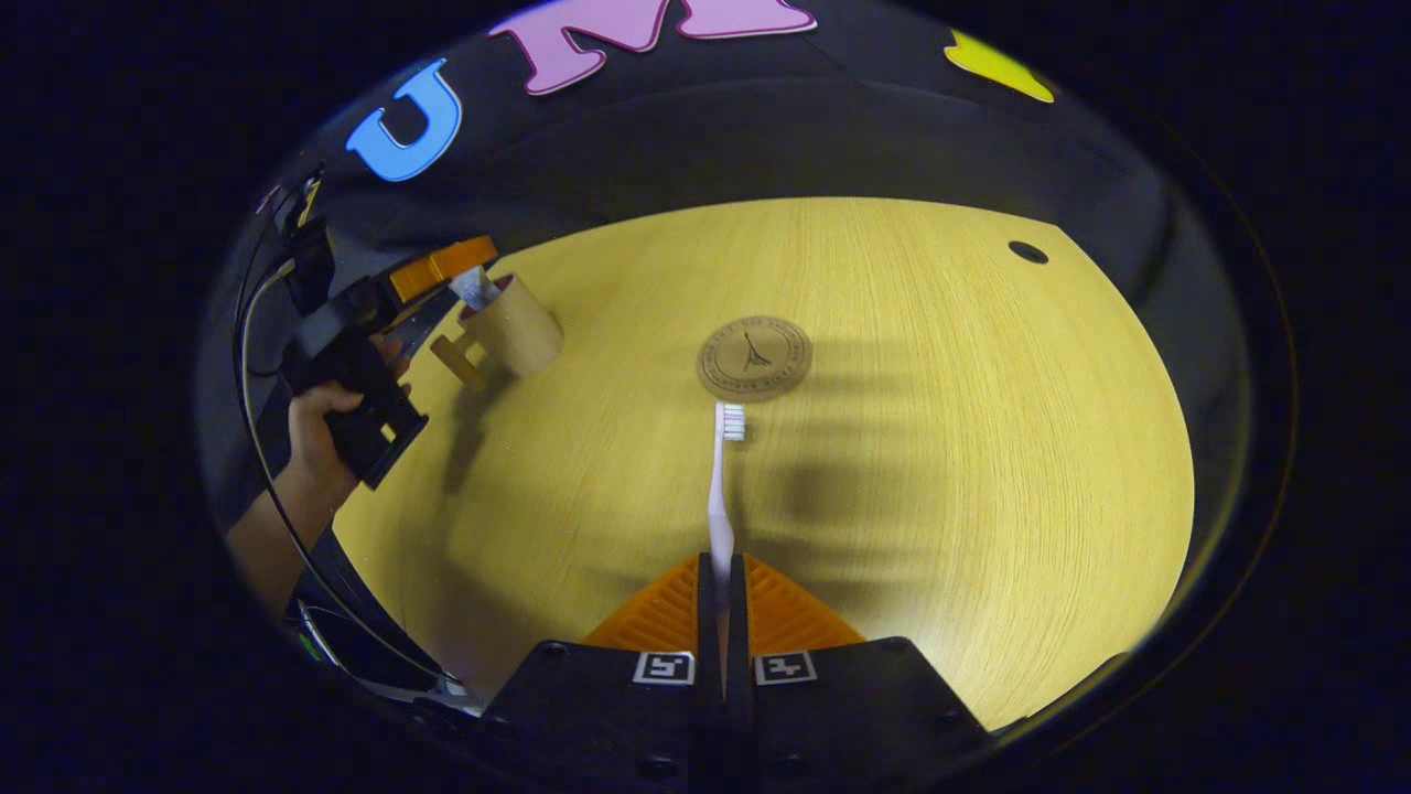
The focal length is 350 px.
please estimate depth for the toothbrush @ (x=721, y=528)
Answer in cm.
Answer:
15.1 cm
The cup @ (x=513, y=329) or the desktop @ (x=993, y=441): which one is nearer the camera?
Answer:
the desktop
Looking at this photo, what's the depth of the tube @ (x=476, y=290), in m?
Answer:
0.286 m
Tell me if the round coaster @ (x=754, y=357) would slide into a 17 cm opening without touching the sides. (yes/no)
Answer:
yes
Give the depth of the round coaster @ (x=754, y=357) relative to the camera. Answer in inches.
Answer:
11.5 in
